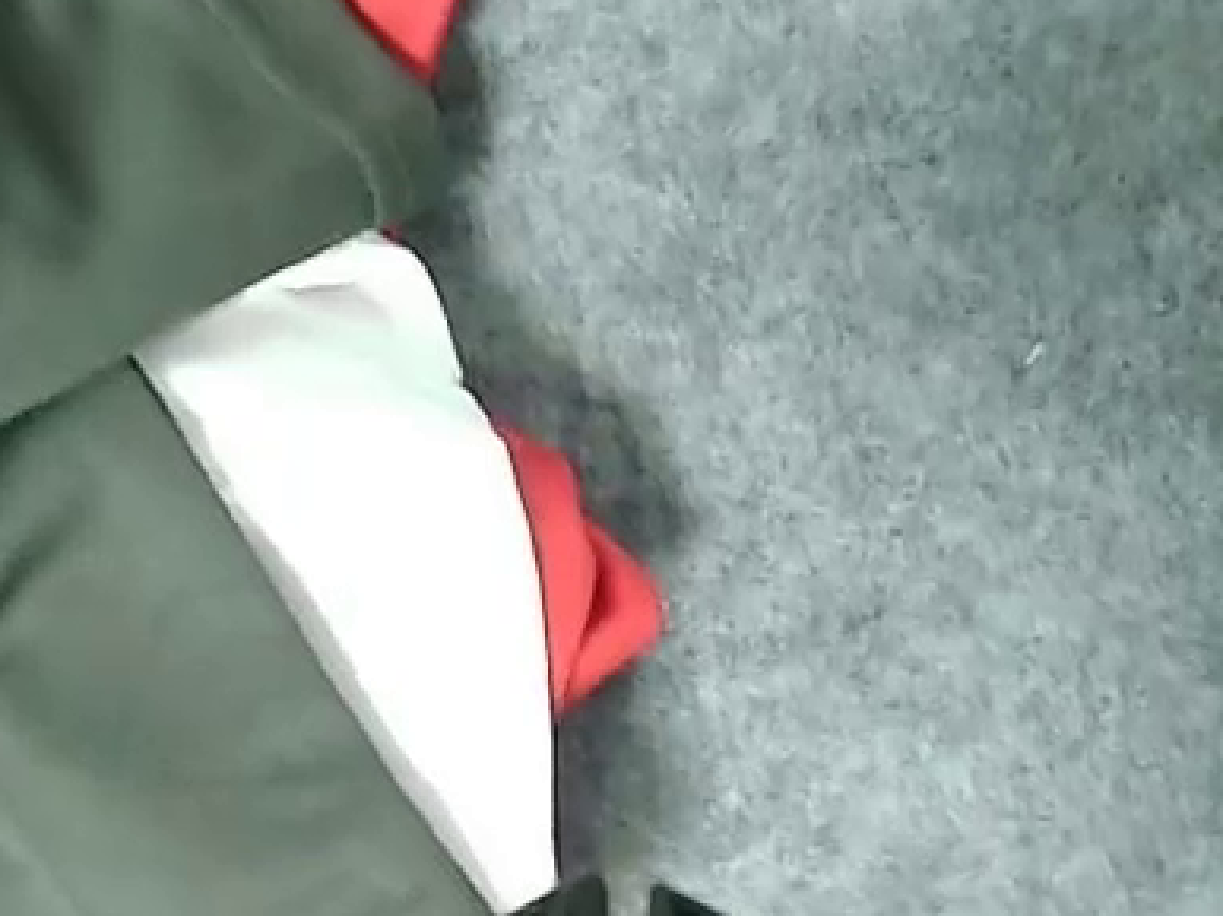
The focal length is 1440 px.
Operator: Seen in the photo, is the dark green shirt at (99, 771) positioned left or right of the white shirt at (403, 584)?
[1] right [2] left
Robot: 2
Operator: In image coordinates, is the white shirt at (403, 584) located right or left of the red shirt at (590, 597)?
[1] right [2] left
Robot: 2
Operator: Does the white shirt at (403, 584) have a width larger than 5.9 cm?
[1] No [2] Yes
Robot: 1
